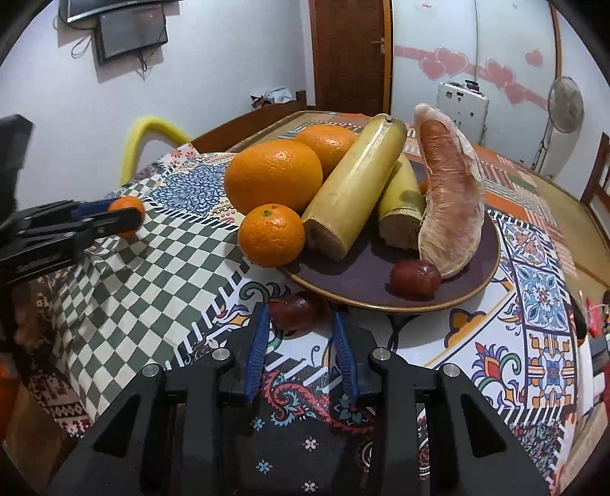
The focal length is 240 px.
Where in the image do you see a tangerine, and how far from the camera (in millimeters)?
[272,234], 108 millimeters

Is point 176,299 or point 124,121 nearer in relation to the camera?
point 176,299

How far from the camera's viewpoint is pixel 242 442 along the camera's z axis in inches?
3.16

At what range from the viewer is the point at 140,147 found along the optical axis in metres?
0.951

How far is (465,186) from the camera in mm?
108

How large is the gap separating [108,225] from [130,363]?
0.096 m

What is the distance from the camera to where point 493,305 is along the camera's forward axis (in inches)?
4.70

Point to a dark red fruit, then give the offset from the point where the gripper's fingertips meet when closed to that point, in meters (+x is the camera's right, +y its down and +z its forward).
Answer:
[298, 310], offset (-0.001, -0.007, -0.011)

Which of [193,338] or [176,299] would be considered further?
[176,299]

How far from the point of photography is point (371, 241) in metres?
0.156

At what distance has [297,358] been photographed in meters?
0.112

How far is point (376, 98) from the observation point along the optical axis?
201.4 centimetres

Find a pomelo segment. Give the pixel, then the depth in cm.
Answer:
[449,182], 11.1 cm

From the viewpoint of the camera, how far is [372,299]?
10.8 centimetres

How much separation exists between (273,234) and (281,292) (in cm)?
4.8

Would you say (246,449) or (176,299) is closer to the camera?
(246,449)

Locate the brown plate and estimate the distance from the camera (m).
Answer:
(449, 290), 0.107 m

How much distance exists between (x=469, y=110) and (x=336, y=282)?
1.686 meters

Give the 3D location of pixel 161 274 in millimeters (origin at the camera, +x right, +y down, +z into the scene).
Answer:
(-105, 16, 161)

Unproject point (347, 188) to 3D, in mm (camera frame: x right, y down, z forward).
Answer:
(28, -36, 126)

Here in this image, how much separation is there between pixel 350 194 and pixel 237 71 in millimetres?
1864
